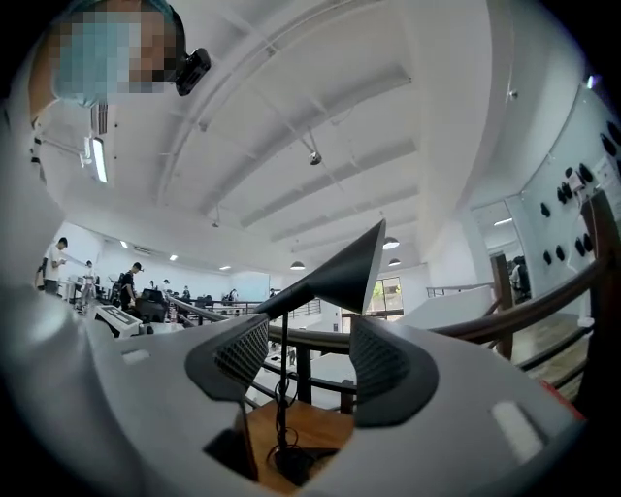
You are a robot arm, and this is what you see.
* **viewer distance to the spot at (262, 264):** 6236 millimeters
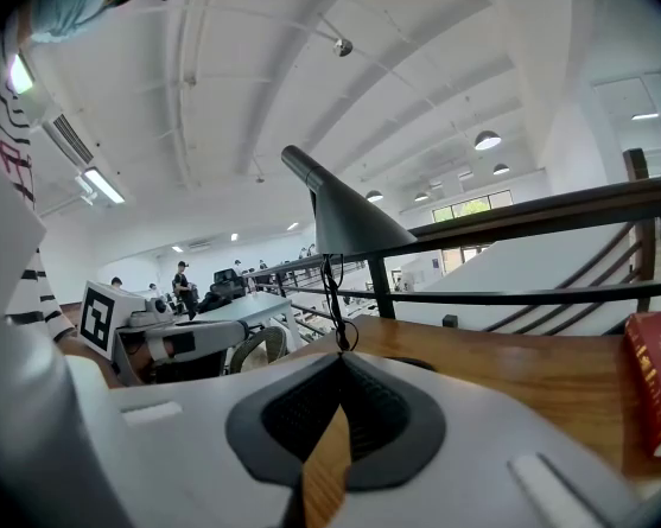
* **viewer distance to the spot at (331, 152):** 4804 millimeters
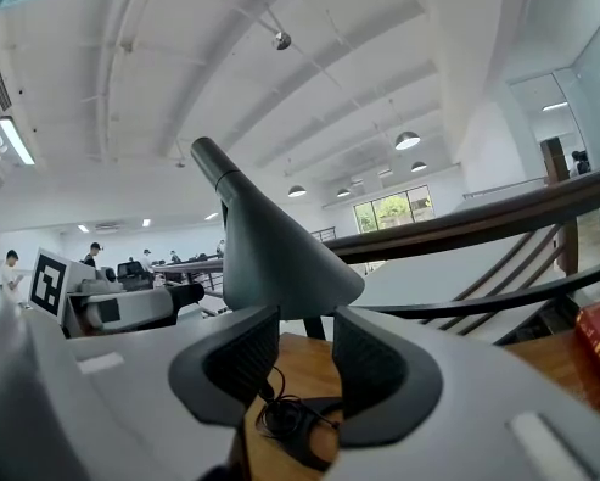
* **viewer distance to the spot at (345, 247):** 547 millimeters
